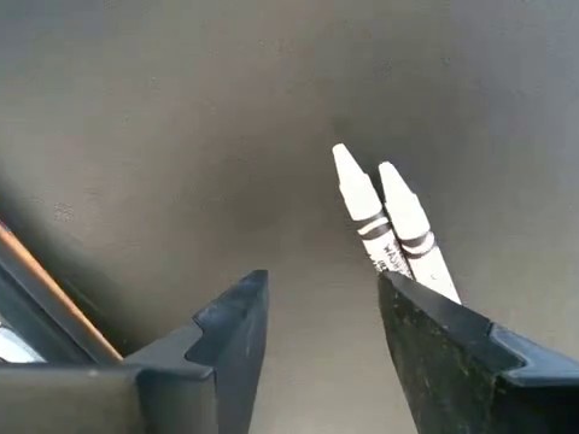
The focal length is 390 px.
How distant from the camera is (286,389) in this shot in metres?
0.14

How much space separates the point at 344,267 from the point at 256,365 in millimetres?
42

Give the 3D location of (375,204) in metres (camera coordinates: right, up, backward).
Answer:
(0.023, 0.003, -0.105)

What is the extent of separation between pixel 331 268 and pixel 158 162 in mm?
60

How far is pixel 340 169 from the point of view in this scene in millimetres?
105

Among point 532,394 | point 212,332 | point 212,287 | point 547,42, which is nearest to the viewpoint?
point 532,394

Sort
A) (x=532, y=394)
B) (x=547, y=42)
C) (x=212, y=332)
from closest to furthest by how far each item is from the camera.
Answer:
(x=532, y=394) → (x=212, y=332) → (x=547, y=42)

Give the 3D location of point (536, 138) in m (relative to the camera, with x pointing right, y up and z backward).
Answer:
(0.061, 0.020, -0.098)

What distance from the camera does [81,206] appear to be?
0.402ft

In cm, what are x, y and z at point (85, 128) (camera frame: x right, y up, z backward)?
(-6.0, 2.6, -11.3)

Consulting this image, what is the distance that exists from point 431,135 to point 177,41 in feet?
0.23

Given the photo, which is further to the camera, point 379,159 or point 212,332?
point 379,159

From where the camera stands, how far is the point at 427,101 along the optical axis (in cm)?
9.8

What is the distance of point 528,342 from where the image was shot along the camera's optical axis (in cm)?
6.5

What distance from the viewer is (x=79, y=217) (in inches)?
4.89

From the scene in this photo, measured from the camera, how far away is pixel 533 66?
9.2 centimetres

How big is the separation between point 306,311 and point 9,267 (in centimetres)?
10.3

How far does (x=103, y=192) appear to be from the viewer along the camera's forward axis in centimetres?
12.0

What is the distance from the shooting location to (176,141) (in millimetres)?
110

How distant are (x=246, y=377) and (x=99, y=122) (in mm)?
83

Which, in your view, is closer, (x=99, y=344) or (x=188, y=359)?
(x=188, y=359)

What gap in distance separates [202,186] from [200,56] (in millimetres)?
36

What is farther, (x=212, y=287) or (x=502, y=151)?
(x=212, y=287)
